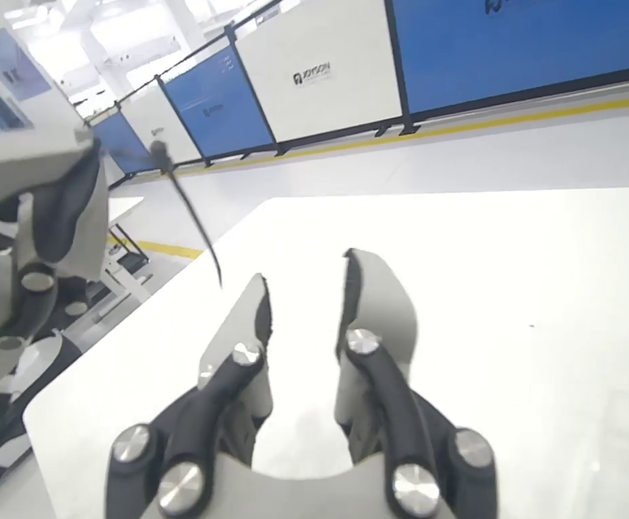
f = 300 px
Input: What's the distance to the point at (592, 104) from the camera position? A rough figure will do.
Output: 136 centimetres
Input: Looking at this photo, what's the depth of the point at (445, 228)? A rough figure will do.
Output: 38 centimetres
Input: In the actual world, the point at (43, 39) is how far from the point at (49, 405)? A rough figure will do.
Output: 548 centimetres
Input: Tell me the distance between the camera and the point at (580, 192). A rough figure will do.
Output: 34 centimetres
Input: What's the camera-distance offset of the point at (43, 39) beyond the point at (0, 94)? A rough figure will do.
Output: 73 centimetres
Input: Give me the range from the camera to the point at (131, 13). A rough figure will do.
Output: 425 centimetres
